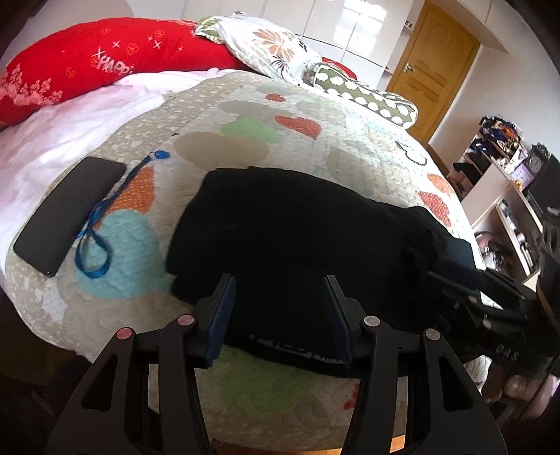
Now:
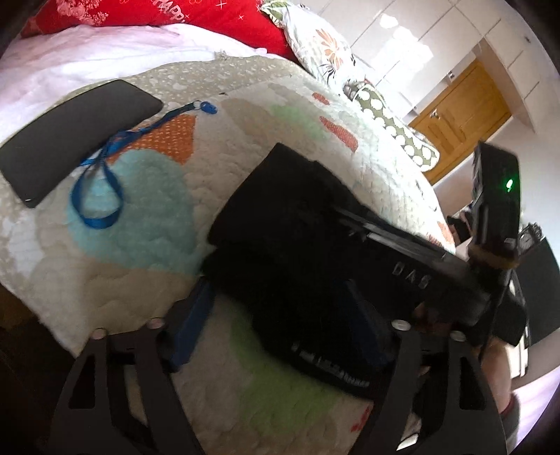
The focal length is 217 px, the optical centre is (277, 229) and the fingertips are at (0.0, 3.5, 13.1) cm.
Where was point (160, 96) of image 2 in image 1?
[122, 159]
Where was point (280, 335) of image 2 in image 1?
[238, 327]
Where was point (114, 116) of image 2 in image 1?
[91, 191]
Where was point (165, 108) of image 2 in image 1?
[128, 168]
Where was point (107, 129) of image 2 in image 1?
[88, 203]
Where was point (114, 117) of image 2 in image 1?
[90, 192]
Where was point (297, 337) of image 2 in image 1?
[252, 327]
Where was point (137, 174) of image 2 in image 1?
[116, 231]
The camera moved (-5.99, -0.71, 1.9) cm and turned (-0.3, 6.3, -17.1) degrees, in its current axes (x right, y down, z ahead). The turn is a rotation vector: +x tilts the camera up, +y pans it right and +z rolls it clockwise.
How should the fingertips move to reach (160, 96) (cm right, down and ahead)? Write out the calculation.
In image 1: (122, 159)
Lens distortion: too large to triangulate
Estimated depth ≈ 17.2 cm
Right of the camera ≈ -12.4 cm
Down from the camera ≈ -14.1 cm
From the fingertips = (right, down, depth) - fingertips = (-12.4, -14.1, 17.2) - (0.0, 3.5, 13.1) = (-12.4, -17.6, 4.1) cm
Between the fingers? no
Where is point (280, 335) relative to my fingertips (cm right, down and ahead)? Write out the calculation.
In image 1: (238, 327)
Lens distortion: small
Without the rotation = (238, 327) rotated by (0.3, -6.3, 17.1) degrees = (185, 309)
Shift in x = 185 - 280 = -95 px
Pixels from centre = 185 - 277 = -92 px
Depth = (focal length × move right - pixels from centre × move ahead) / shift = (217 × (-5.99) - (-92) × 1.9) / (-95) = (-1299.83 - (-174.8)) / (-95) = -1125.03 / (-95) = 11.8 cm
Right of the camera ≈ 0.2 cm
Down from the camera ≈ 6.3 cm
From the fingertips = (right, down, depth) - fingertips = (0.2, 6.3, 11.8) - (0.0, 3.5, 13.1) = (0.2, 2.8, -1.3) cm
Between the fingers? no
